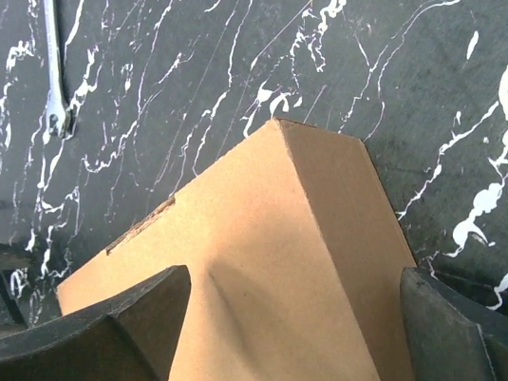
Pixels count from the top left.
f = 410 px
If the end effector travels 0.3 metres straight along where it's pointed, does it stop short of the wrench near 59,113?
No.

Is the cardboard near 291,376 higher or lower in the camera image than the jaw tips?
Lower.

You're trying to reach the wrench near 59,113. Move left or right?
Left.

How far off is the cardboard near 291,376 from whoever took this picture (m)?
About 0.141 metres.

